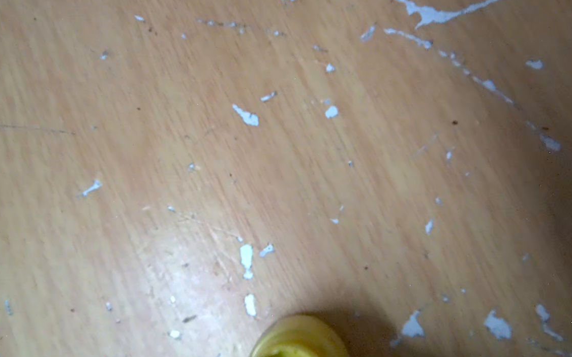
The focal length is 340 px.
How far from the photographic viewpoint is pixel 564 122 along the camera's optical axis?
110 mm

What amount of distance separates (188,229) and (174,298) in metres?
0.02

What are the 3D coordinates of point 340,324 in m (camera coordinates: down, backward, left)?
(0.045, -0.112, -0.018)

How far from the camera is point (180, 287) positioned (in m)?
0.12

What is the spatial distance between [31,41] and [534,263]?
0.682 feet

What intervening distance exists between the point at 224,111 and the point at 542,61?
109mm

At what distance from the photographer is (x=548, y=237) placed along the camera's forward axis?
0.11 meters

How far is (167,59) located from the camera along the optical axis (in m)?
0.14

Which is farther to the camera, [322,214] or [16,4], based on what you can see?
[16,4]

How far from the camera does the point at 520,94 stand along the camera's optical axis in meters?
0.11

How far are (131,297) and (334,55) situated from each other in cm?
11.2

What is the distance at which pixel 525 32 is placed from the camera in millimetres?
116

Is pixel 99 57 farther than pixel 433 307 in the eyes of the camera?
Yes

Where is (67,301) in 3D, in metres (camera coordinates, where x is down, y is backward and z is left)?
(0.045, -0.129, 0.084)

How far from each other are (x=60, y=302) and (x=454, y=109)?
6.26 inches

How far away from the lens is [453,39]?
0.12 m

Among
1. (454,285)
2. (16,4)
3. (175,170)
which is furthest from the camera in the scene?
(16,4)

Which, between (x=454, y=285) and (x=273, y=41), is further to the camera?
(x=273, y=41)

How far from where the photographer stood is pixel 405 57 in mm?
121

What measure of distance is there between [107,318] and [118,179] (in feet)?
0.16

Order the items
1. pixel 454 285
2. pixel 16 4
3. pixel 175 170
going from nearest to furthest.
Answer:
1. pixel 454 285
2. pixel 175 170
3. pixel 16 4

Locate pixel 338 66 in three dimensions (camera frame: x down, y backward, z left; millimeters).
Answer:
(-37, -125, -19)

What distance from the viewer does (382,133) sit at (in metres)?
0.12
